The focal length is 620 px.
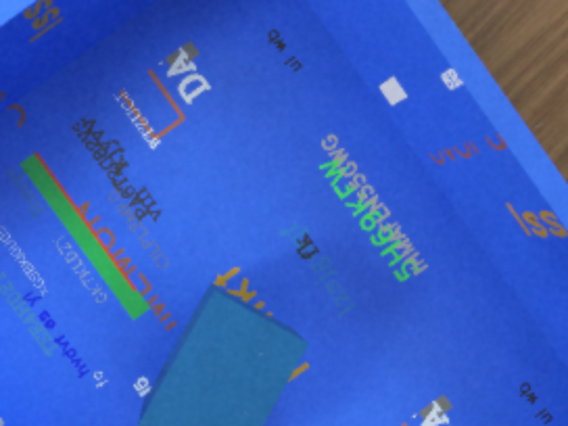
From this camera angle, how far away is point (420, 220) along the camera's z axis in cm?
24.7

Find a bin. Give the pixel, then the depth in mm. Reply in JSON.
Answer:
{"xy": [326, 195], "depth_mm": 241}

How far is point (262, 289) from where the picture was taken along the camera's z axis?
237 mm

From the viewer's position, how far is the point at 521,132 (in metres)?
0.188

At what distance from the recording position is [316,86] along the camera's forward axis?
0.242 metres

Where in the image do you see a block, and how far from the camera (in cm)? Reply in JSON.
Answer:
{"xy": [222, 381], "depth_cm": 20.3}

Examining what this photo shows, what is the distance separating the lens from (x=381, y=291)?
0.800 ft

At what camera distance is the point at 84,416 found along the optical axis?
22.5 centimetres
